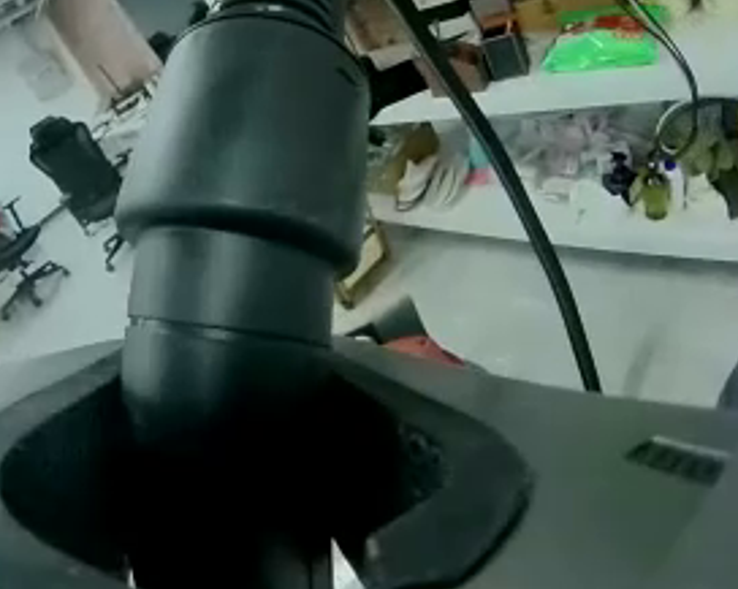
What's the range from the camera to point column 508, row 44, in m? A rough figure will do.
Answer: 0.9
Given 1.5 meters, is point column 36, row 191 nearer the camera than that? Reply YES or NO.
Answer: NO
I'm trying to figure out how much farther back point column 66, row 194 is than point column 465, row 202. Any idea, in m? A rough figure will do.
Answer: 0.9
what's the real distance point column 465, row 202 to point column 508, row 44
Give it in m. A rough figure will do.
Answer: 0.6
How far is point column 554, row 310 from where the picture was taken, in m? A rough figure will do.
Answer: 1.2
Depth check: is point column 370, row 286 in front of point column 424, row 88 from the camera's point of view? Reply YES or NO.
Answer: NO
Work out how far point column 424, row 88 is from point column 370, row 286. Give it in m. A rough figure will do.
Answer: 0.7
